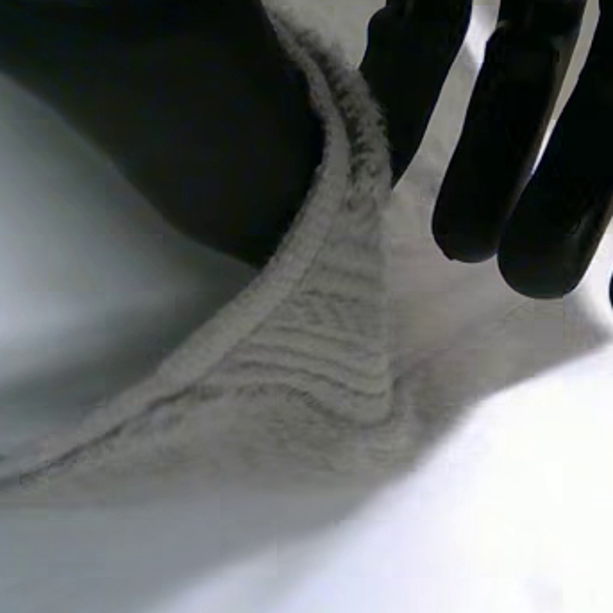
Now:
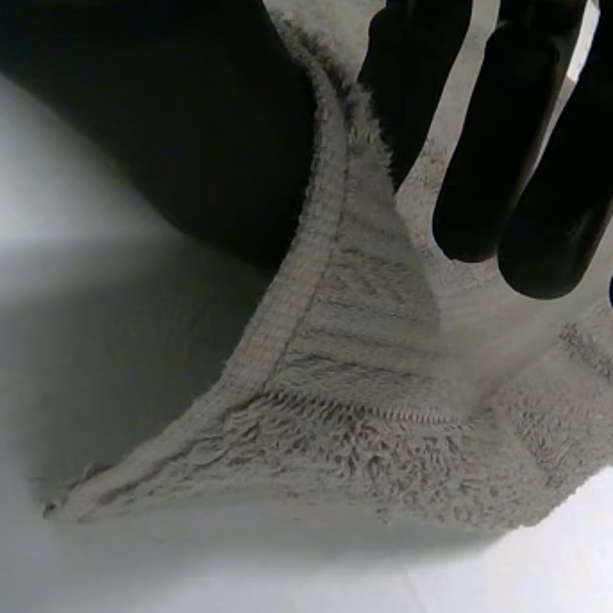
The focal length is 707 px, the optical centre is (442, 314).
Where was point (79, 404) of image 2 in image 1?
out of view
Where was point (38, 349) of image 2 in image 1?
out of view
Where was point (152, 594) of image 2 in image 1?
out of view
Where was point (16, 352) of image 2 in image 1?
out of view
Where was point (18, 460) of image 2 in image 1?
out of view
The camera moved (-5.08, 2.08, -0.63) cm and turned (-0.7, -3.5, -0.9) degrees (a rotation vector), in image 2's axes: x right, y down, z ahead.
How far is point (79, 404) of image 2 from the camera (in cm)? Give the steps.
Match in image 1: out of view, so can't triangulate
Estimated depth ≈ 14.9 cm
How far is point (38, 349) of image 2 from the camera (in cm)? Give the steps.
Match in image 1: out of view, so can't triangulate
Estimated depth ≈ 14.9 cm
